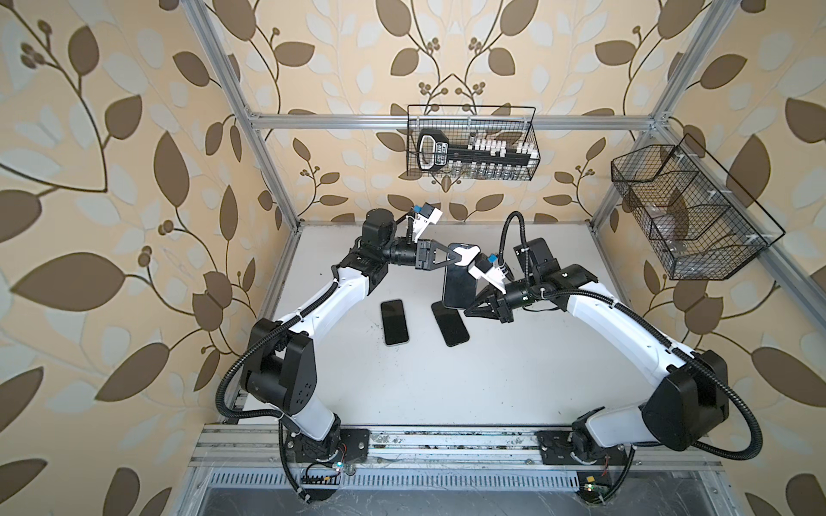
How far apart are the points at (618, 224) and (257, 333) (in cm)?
118.4
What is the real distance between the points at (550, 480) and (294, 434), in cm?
56.8
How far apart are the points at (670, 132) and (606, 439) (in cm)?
81.9
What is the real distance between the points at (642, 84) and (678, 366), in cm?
79.0
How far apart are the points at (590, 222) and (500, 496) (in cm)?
98.7
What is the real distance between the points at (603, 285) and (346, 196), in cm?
90.6
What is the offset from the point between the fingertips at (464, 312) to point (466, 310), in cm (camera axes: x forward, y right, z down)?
-1.4, 0.3, -0.7
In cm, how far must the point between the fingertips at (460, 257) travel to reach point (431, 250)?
7.0
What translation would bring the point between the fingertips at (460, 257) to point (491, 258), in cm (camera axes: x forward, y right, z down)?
-4.2, 6.1, 0.1
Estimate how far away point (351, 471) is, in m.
0.712
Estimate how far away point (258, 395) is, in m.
0.468
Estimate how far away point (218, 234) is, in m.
0.842
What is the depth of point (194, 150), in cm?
75.9
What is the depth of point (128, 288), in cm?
58.2
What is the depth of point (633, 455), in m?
0.713
